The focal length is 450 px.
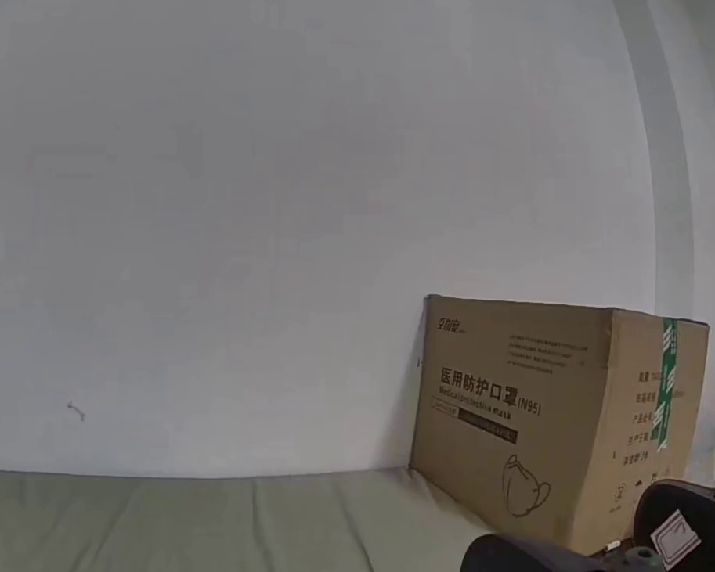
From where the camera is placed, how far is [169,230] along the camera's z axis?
98.2 centimetres

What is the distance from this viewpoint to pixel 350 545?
2.551 ft

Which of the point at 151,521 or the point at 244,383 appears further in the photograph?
the point at 244,383

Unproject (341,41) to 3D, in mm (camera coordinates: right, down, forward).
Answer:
(0, -707, 1196)

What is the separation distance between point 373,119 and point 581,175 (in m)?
0.91

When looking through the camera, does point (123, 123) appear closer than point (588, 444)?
No

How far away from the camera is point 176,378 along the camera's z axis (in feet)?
3.23

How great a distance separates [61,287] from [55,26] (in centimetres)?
70.8

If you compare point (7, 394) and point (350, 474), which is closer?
point (7, 394)

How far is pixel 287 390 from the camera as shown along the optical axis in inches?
43.67

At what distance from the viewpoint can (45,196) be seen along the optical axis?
848 millimetres

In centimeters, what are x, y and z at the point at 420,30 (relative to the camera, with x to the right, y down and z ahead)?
(25.4, -80.9, 131.8)

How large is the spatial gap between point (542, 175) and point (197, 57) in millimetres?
1172

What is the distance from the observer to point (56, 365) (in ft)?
2.80

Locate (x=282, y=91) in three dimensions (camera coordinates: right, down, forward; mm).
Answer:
(-170, -517, 1114)

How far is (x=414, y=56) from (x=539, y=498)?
1.22 meters

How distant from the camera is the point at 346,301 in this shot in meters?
1.18

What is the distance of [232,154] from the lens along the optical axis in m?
1.05

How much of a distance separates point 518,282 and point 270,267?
2.734 ft

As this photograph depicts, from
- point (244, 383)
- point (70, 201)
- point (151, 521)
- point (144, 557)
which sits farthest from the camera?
point (244, 383)

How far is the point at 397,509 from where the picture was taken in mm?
962

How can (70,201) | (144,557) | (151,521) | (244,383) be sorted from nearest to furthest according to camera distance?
(144,557)
(151,521)
(70,201)
(244,383)

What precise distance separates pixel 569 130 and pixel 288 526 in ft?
5.41
